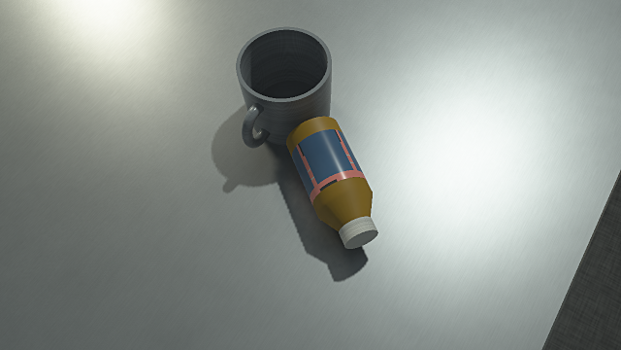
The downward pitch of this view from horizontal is 61°.
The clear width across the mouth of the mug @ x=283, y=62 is 0.078 metres.
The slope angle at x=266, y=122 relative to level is 88°.
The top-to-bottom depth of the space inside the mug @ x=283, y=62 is 0.071 metres.
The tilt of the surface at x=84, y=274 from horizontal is 0°.
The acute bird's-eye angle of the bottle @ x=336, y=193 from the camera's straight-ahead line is 17°.
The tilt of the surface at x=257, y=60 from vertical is 2°.
